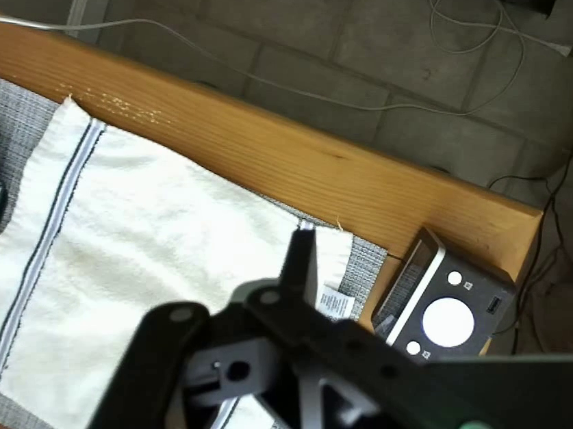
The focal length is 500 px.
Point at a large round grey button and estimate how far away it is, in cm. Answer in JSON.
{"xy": [446, 321], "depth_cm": 39.4}
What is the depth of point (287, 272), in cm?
12.9
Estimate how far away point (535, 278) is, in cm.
104.2
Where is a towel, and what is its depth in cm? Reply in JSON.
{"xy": [136, 232], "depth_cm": 48.2}
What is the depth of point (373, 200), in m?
0.458
